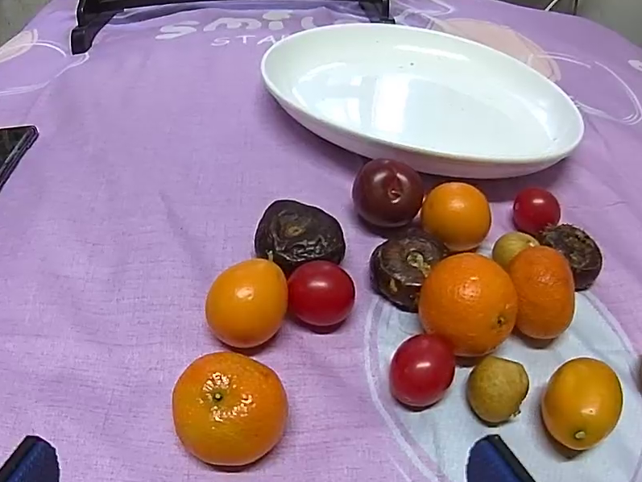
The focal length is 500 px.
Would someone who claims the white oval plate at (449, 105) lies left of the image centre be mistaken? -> Yes.
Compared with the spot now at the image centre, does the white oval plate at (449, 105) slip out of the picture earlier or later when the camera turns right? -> Later.
